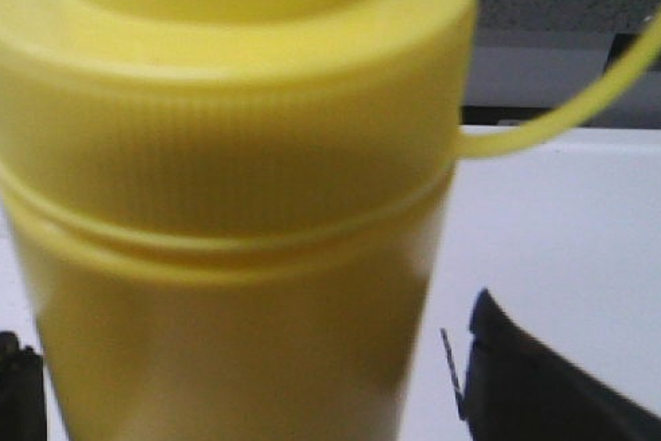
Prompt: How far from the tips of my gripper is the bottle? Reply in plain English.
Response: The fingertips are 7.0 centimeters from the bottle.

